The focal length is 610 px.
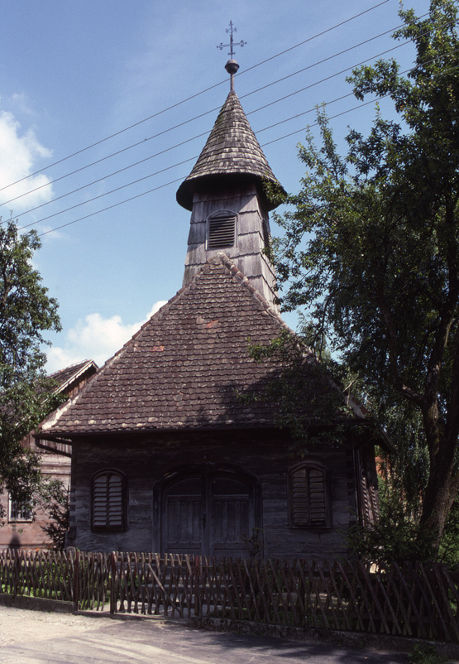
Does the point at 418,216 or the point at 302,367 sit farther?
the point at 302,367

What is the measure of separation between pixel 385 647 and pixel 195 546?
19.5 ft

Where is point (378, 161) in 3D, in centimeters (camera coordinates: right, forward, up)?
(294, 1199, 335)

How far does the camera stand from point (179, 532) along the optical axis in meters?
13.3

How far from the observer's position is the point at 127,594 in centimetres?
998

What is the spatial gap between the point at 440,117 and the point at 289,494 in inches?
308

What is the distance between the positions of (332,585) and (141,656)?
111 inches

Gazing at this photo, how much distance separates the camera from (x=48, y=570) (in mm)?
11156

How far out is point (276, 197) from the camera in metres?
13.0

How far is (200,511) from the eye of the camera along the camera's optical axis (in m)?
13.3

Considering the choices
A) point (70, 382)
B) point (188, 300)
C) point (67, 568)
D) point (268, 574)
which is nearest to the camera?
point (268, 574)

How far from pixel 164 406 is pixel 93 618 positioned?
4620 millimetres

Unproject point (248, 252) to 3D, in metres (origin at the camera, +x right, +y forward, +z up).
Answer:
(0.61, 19.33, 2.54)

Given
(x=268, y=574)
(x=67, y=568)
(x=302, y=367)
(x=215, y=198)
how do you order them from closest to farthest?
(x=268, y=574)
(x=67, y=568)
(x=302, y=367)
(x=215, y=198)

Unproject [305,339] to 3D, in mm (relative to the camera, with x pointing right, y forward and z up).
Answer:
(1514, 12094, -156)

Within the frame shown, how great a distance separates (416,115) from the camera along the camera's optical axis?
422 inches

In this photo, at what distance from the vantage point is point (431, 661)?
7203mm

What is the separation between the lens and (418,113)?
10.7 m

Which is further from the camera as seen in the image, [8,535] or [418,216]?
[8,535]

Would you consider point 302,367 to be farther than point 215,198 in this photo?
No

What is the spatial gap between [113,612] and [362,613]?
163 inches

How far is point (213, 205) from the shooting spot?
803 inches

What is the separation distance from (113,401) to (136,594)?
4.85 m
